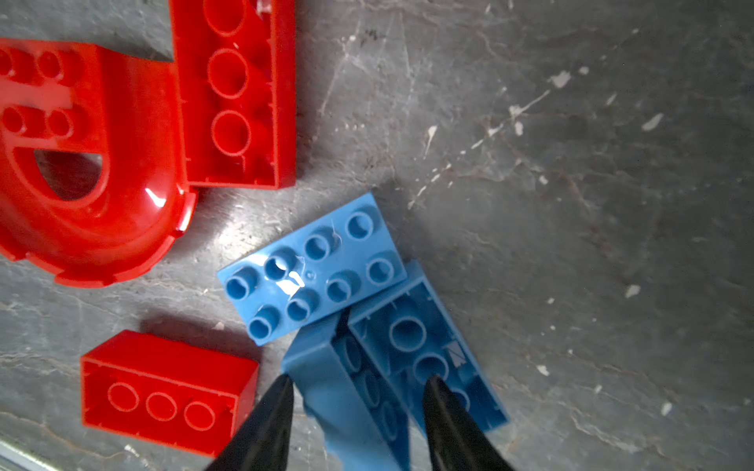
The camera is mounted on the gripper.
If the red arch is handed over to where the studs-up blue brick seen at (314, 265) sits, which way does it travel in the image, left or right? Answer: right
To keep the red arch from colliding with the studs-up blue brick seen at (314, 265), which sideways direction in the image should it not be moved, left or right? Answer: right
